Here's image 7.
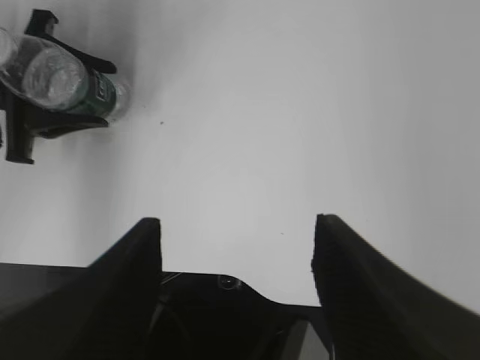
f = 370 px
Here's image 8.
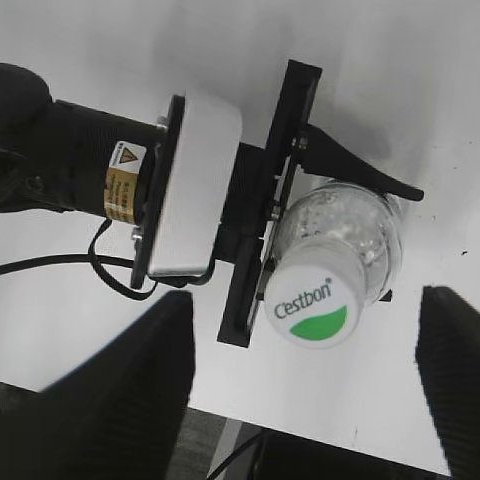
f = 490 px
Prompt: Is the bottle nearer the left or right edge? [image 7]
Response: left

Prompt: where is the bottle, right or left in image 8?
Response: right

